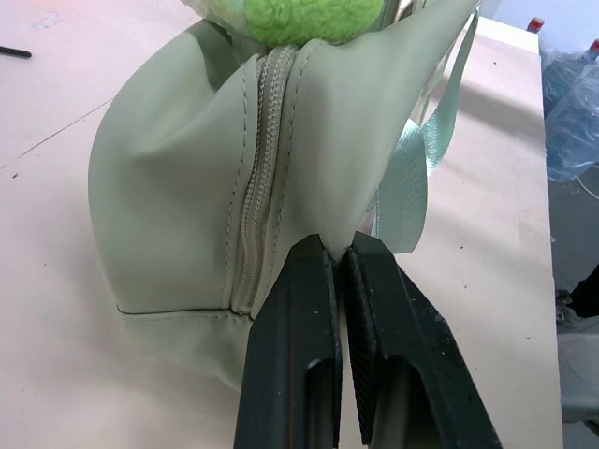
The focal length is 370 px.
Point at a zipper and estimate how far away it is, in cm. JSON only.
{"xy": [273, 67], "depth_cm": 9.2}
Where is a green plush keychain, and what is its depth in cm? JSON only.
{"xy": [273, 22], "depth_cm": 9.5}
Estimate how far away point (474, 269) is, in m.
0.257
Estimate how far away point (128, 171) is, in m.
0.102
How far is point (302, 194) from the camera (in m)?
0.098
